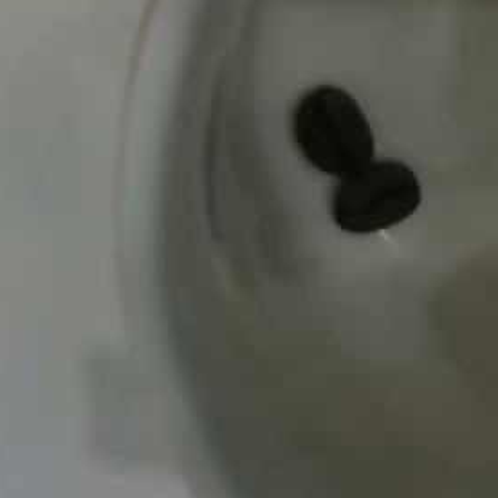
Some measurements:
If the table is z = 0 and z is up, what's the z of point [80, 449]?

It's 0.0in up.

